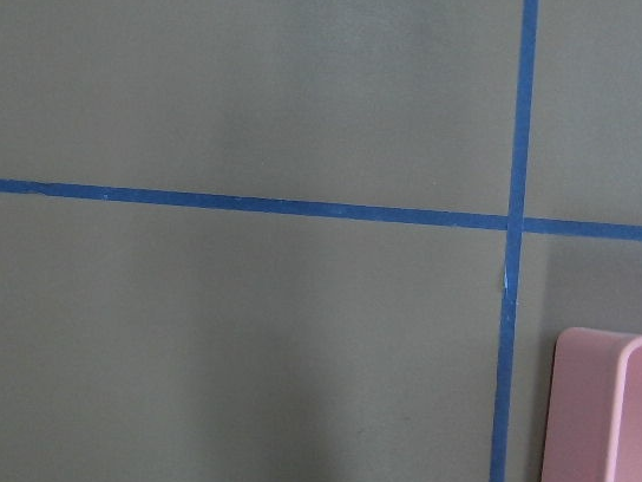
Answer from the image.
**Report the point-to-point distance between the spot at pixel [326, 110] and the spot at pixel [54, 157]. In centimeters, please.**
20.3 cm.

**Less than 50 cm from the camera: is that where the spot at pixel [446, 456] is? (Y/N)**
Y.

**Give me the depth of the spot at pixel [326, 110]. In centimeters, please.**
38.8 cm.

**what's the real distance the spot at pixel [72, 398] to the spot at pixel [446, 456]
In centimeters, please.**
27.0 cm.

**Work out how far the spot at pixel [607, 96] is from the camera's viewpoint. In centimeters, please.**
38.0 cm.

